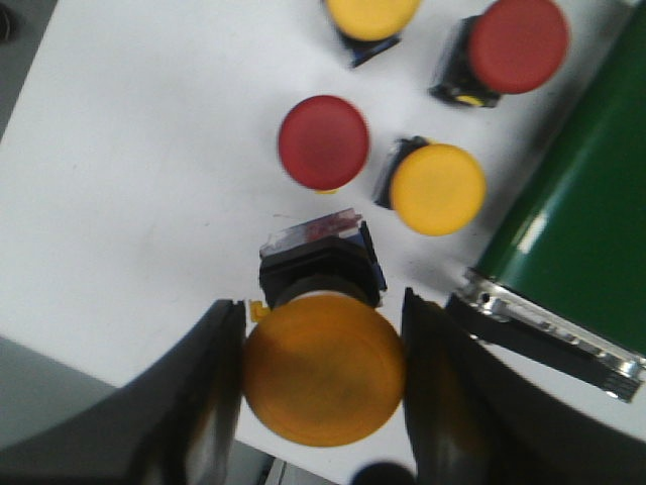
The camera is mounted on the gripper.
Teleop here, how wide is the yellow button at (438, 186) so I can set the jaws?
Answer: It measures about 3.8 cm.
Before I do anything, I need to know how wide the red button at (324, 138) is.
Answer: Just about 3.7 cm.
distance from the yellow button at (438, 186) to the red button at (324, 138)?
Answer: Roughly 5.1 cm in a straight line.
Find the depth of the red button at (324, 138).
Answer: It's roughly 20.0 cm from the lens.
